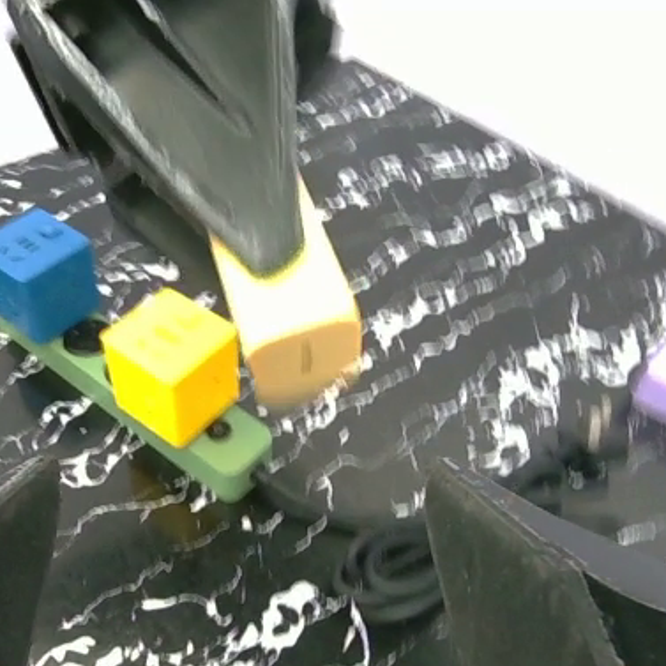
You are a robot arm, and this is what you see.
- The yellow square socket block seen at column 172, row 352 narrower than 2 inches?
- No
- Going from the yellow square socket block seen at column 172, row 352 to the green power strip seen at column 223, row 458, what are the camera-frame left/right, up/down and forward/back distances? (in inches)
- Right: 1.1 inches, down: 2.5 inches and forward: 1.0 inches
